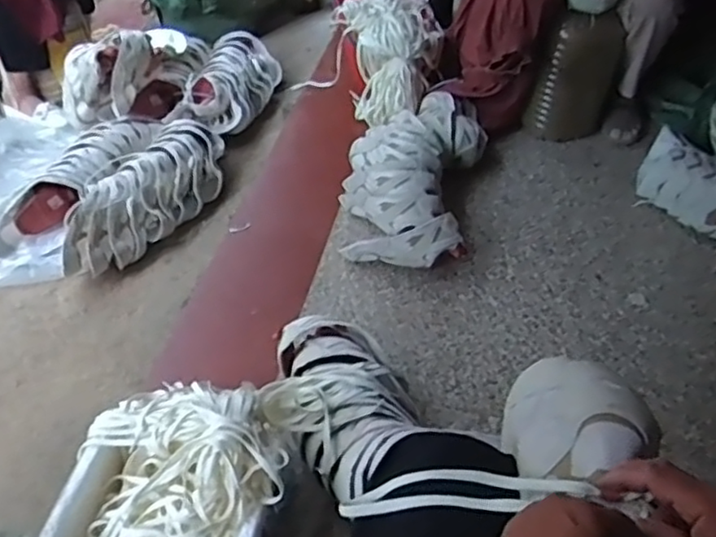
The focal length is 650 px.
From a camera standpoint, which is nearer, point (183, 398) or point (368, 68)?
point (183, 398)

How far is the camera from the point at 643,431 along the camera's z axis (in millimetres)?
522

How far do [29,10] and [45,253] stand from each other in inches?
28.36

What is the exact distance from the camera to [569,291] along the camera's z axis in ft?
4.246

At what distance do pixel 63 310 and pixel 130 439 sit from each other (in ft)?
1.734

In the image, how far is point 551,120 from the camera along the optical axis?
1598 mm

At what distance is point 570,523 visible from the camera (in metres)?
0.388

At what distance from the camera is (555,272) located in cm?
132.0

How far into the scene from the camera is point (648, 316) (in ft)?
4.367

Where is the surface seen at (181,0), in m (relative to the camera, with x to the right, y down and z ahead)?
(-0.531, -0.810, 1.913)

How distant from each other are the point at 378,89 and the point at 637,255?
0.738 meters

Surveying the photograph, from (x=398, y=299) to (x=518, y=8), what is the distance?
2.341ft

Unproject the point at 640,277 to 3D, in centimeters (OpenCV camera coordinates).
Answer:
(60.7, 1.8, 139.2)

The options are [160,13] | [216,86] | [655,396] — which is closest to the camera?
[655,396]

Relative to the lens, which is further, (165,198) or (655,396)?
(165,198)

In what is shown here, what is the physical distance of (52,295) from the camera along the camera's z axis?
133.9 centimetres

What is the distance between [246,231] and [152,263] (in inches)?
8.11

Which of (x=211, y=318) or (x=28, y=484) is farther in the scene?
(x=211, y=318)

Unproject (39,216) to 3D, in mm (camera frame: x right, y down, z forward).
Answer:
(-697, -115, 1414)

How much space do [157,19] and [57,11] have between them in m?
0.502

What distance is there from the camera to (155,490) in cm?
84.7

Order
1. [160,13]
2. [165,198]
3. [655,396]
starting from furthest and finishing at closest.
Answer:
[160,13] → [165,198] → [655,396]

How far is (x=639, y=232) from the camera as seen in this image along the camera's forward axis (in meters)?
1.462
